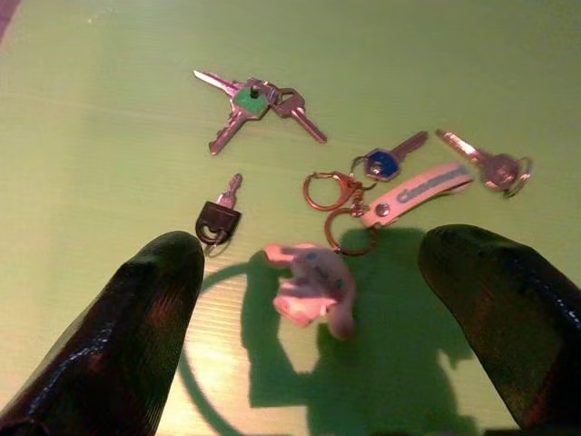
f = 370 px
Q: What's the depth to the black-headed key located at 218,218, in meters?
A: Approx. 0.187 meters.
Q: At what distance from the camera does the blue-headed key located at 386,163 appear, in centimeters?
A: Approx. 20.2 centimeters.
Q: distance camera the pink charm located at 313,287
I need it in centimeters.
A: Approx. 16.0 centimeters.
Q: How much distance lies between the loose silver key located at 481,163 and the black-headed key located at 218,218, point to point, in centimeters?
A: Approx. 14.8 centimeters.
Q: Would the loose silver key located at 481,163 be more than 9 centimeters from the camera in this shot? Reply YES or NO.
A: YES.
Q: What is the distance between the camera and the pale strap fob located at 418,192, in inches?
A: Approx. 7.4 inches.
